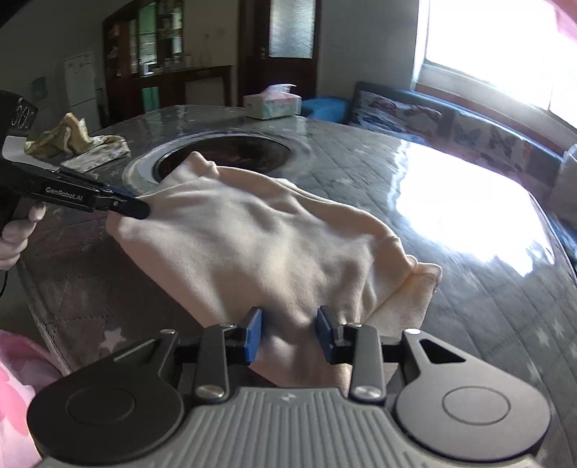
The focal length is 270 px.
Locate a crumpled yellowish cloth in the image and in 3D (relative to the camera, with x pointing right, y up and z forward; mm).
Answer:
[72,139], at (-492, 251, 415)

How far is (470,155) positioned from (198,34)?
2854mm

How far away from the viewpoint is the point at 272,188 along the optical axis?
9.15 inches

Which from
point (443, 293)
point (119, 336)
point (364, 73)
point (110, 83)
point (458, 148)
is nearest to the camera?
point (119, 336)

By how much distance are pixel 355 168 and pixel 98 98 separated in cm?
485.2

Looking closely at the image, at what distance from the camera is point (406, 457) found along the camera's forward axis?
1.37 inches

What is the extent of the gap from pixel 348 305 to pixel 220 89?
2881mm

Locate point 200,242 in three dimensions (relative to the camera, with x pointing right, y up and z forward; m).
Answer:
(-0.063, 0.005, 0.183)

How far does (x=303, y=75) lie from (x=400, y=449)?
2.648 m

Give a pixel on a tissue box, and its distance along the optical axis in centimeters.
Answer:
(272, 103), 58.7 centimeters

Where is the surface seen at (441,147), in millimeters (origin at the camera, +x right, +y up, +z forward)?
(1028, 693, 1501)

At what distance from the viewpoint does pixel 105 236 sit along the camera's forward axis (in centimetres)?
23.9

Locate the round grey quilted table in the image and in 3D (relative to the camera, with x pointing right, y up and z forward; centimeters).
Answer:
(361,169), at (11.0, 12.4, 39.0)

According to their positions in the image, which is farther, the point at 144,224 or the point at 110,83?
the point at 110,83

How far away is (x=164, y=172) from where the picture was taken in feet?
1.227

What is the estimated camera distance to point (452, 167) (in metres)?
0.456

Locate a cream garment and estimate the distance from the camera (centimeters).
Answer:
(260, 245), 18.3 centimeters

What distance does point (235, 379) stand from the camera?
5.20 inches

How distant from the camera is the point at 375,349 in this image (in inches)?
2.98

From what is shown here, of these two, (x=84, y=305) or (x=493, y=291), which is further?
(x=493, y=291)

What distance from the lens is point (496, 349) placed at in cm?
15.6
